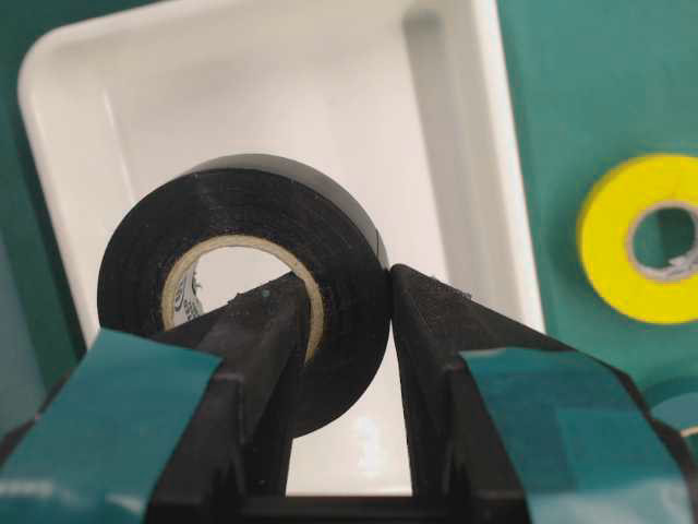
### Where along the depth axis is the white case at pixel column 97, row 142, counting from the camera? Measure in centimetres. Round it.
Approx. 36 centimetres.

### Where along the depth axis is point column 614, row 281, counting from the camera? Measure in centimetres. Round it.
Approx. 32 centimetres.

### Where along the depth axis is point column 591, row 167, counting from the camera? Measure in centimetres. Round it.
Approx. 32 centimetres.

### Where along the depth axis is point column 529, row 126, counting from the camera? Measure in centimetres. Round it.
Approx. 32 centimetres.

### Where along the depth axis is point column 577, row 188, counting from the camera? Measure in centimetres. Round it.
Approx. 32 centimetres.

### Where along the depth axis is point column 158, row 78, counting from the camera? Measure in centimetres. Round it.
Approx. 35 centimetres.

